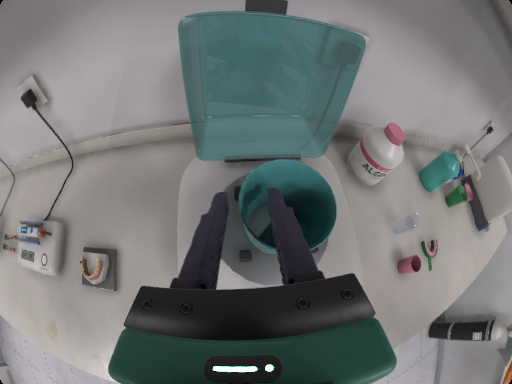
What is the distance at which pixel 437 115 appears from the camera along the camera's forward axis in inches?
16.11

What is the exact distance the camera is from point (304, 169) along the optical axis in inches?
6.67

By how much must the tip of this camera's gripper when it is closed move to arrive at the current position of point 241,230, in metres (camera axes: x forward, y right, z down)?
(0.039, -0.008, 0.036)

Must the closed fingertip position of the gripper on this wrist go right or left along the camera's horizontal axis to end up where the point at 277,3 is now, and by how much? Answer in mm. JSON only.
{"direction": "right", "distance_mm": 33}

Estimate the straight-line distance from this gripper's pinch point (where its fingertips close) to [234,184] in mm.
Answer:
66

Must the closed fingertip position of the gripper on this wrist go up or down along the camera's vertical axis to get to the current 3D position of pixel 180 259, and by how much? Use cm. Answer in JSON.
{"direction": "down", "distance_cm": 6.9}

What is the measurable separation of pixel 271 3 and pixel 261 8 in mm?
14

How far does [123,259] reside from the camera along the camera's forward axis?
312 mm

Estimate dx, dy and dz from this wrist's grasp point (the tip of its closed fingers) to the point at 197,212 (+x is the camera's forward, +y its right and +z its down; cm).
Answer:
(4.4, -6.0, 1.8)

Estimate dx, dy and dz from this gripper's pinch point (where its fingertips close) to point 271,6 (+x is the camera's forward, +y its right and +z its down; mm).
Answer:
(-20, 26, -223)

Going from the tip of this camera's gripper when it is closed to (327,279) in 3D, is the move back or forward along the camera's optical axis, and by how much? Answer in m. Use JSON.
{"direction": "back", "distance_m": 0.110}

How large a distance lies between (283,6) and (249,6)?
40mm

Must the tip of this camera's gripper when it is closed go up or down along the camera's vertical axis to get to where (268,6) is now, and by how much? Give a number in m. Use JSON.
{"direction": "up", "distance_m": 0.222}

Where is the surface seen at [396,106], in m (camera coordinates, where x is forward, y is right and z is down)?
(0.399, 0.395, -0.241)

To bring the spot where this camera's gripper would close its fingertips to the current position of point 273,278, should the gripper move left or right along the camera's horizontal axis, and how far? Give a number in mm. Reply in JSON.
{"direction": "right", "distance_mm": 26}

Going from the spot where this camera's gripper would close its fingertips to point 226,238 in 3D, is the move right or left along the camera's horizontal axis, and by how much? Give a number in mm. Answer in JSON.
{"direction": "left", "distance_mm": 24}

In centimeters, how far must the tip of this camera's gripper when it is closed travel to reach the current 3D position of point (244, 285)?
9.3

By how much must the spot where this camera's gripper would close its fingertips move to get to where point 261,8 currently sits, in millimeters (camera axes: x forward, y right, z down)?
(-18, 14, -220)

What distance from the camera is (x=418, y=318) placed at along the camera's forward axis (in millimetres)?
292
